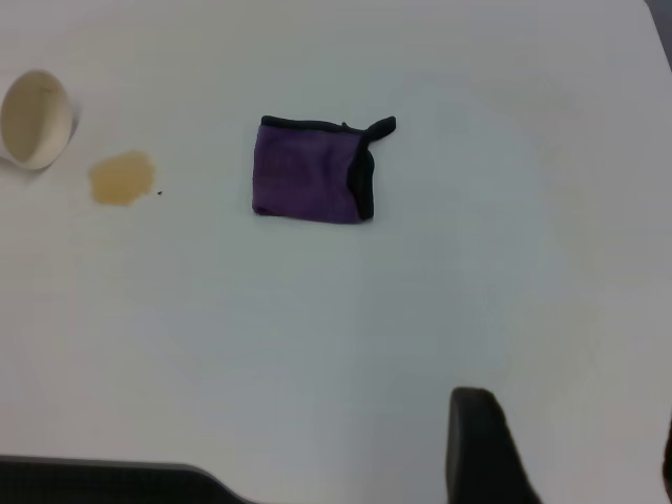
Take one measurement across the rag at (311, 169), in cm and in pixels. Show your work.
Physical span ~ 11.4 cm
Endpoints: (253, 169), (373, 170)
Apparent span = sqrt((373 - 253)**2 + (170 - 169)**2) = 120 px
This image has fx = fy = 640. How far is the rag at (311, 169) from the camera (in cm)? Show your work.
Depth = focal length * physical span / apparent span = 640 * 11.4 / 120 = 60.8 cm
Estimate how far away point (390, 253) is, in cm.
56.9
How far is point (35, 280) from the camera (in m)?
0.548
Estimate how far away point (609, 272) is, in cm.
56.2
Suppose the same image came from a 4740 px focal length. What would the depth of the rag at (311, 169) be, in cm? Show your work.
Depth = focal length * physical span / apparent span = 4740 * 11.4 / 120 = 450.3 cm
